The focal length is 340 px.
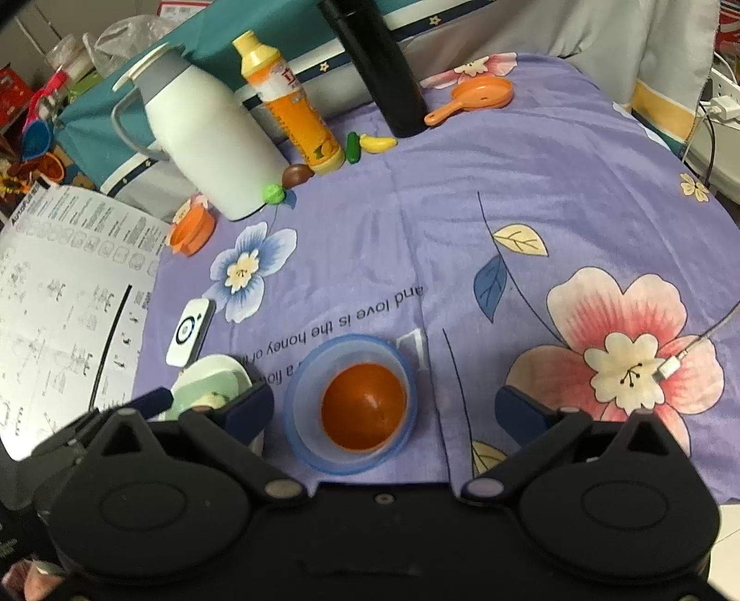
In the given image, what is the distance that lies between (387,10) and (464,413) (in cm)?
48.8

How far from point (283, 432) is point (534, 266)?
10.50 inches

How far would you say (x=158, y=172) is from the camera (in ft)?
1.948

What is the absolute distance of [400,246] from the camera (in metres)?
0.345

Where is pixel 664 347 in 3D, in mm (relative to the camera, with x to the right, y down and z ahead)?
(207, 32, 189)

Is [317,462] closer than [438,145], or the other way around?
[317,462]

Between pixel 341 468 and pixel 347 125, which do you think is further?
pixel 347 125

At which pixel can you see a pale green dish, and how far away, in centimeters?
[212,377], 34.4 centimeters

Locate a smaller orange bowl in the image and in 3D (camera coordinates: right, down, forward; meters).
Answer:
(365, 407), at (-0.013, 0.075, 0.244)

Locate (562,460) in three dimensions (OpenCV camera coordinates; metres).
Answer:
(0.042, 0.037, 0.067)

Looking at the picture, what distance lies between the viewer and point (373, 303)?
1.061 ft

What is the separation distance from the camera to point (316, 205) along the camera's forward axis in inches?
17.47

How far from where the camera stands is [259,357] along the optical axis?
0.349 m

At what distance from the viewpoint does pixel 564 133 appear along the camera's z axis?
1.071ft

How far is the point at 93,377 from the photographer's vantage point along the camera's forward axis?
43.6 centimetres

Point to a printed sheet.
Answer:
(60, 300)

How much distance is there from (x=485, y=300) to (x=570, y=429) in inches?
8.14

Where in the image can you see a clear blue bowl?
[300,397]

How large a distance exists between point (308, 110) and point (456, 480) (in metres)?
0.446

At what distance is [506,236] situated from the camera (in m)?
0.296

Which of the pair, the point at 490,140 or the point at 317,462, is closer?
the point at 317,462
